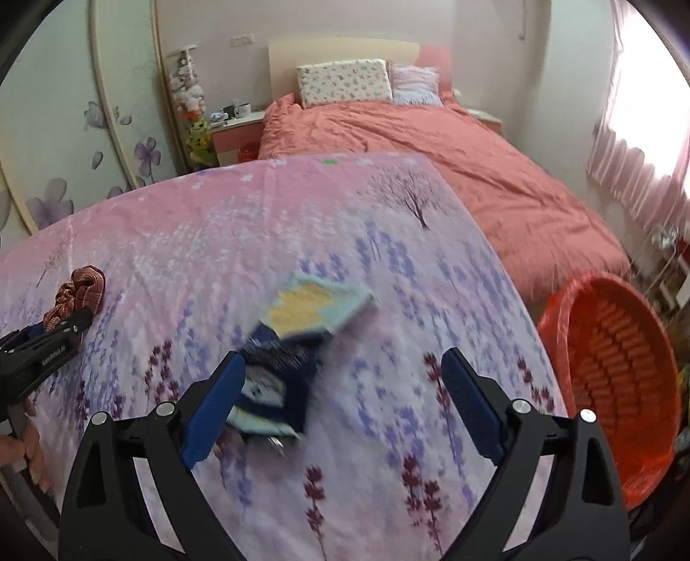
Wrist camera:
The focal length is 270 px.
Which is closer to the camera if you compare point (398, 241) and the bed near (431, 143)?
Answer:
point (398, 241)
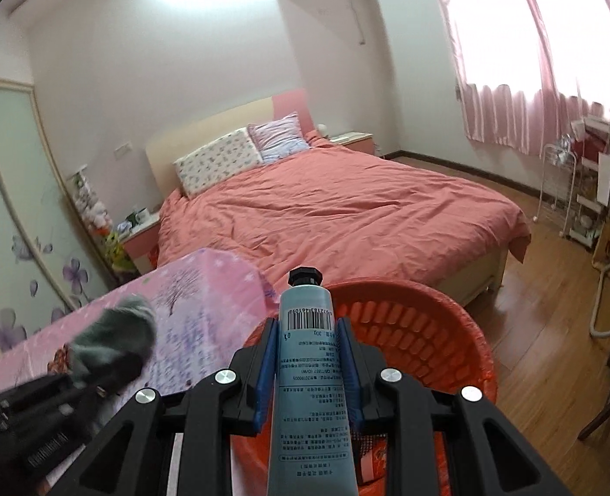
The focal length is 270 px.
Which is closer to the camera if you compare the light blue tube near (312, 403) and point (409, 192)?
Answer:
light blue tube near (312, 403)
